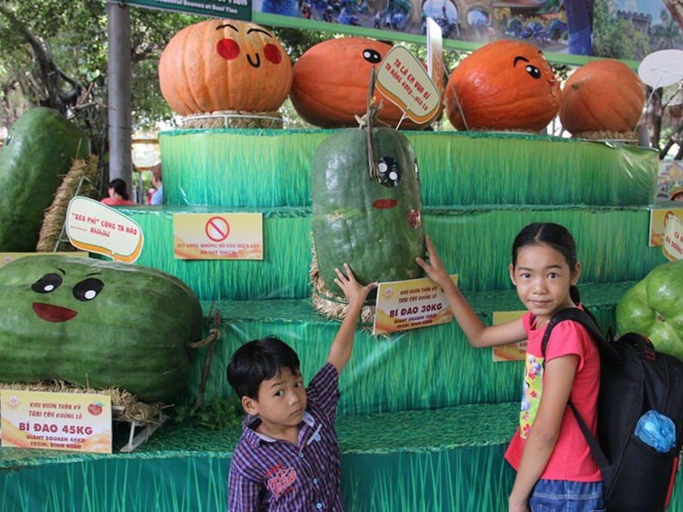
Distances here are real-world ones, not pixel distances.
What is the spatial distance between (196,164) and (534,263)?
5.21 ft

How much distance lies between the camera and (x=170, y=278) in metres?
1.85

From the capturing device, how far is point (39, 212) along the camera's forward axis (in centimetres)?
247

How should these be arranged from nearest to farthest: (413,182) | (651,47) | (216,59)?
(413,182)
(216,59)
(651,47)

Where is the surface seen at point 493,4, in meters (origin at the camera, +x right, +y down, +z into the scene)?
(1.67, -2.77, 7.00)

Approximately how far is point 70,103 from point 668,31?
25.0 ft

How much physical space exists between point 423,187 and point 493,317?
732 millimetres

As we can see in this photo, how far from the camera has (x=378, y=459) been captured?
1.68 meters

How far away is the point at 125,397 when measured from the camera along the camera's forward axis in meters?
1.63

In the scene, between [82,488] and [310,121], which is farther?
[310,121]

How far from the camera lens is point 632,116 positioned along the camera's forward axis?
3239 mm

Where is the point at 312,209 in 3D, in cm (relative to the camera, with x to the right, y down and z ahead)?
(-10, -16, 214)

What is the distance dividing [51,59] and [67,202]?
663cm

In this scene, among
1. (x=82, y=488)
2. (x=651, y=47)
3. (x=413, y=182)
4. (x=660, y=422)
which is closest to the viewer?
(x=660, y=422)

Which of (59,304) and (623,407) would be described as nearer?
(623,407)

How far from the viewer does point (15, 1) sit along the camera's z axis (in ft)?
26.3

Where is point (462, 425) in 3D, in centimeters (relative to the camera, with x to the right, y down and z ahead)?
(35, 50, 186)

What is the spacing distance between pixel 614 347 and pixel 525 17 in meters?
6.47

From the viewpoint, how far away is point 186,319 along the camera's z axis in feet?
5.80

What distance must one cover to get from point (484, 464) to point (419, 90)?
122 centimetres

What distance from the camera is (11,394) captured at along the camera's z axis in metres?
1.63

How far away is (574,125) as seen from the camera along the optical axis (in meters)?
3.32

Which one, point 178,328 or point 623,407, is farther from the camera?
point 178,328
